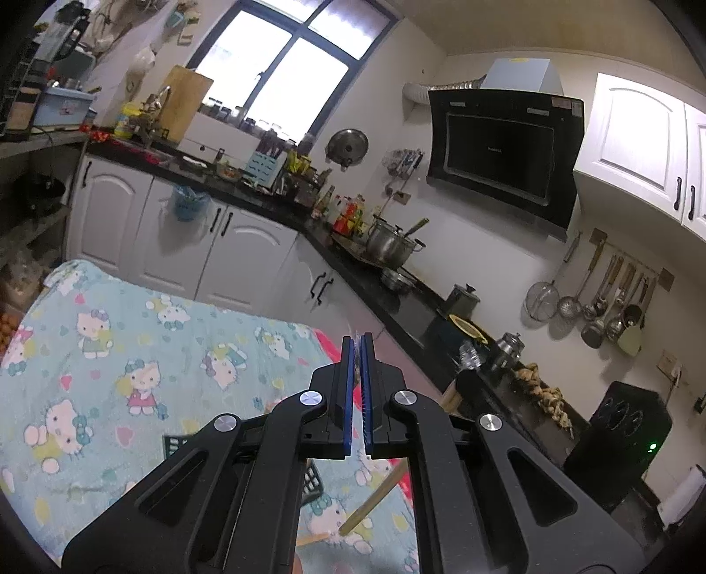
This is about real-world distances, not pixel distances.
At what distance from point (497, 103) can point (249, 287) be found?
1.579 metres

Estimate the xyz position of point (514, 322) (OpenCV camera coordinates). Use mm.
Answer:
(690, 175, 1005)

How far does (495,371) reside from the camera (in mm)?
797

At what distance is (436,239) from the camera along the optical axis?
57.27 inches

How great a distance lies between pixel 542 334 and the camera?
0.891 meters

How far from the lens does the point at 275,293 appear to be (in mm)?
1493

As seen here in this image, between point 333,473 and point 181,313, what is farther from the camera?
point 181,313

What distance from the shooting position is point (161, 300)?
53.4cm

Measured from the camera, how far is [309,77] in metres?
1.578

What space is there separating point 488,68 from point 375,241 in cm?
170.9

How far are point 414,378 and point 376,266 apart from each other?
1.825 ft

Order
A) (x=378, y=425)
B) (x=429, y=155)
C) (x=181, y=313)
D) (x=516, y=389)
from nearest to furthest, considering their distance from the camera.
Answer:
(x=378, y=425), (x=181, y=313), (x=516, y=389), (x=429, y=155)

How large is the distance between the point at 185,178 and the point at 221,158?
564 mm

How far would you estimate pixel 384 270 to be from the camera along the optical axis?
41.56 inches

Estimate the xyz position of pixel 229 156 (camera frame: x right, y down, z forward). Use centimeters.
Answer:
(-80.0, -81.8, 151.2)

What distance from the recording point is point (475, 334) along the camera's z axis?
0.758 meters

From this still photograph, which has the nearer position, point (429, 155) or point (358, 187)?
point (429, 155)
